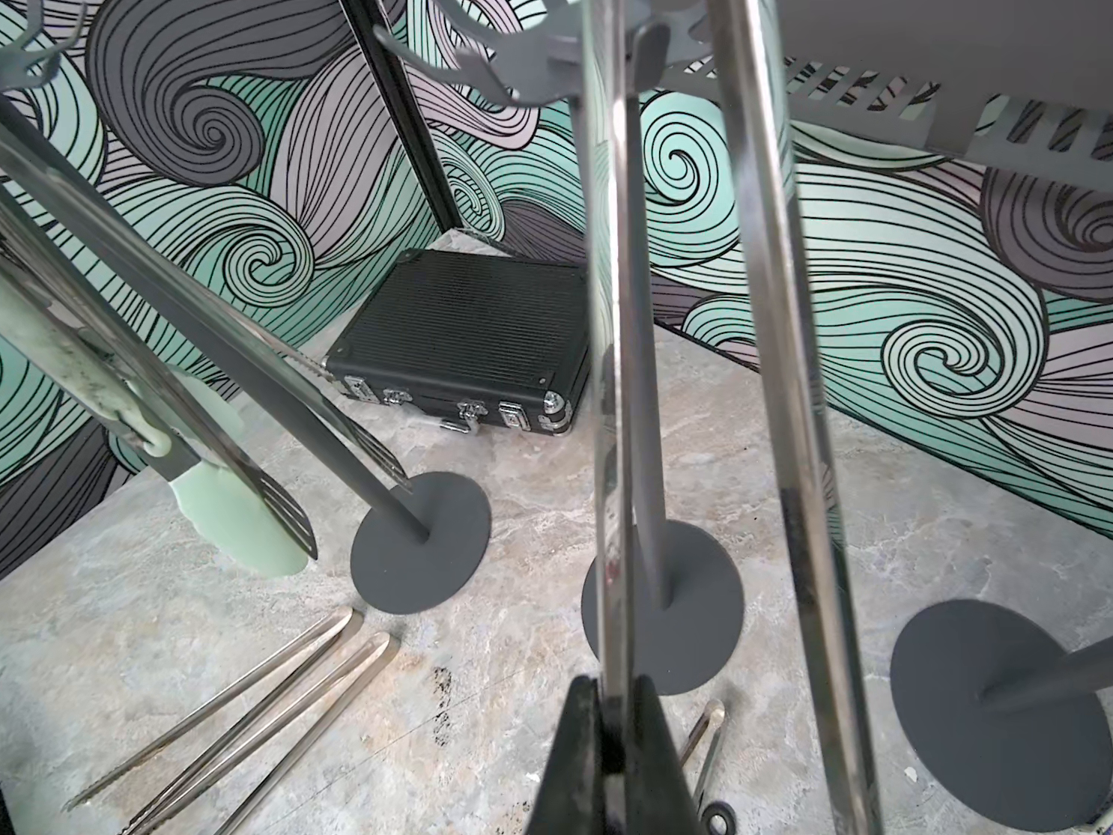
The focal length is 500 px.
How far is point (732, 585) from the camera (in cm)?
45.1
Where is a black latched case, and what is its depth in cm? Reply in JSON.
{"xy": [466, 338], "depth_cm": 58.1}
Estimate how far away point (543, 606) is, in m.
0.454
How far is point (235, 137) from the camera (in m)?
0.588
